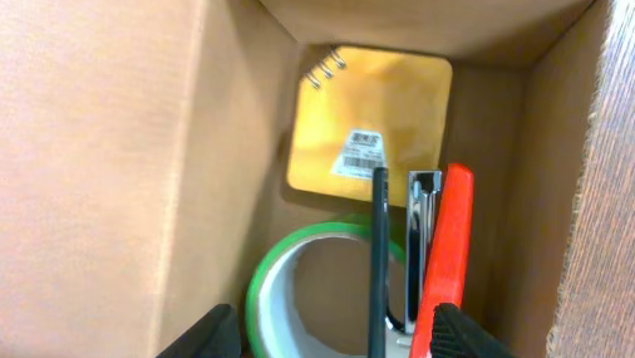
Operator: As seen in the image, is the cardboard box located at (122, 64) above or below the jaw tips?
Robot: above
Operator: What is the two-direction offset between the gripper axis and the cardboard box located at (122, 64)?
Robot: left 79 mm; up 45 mm
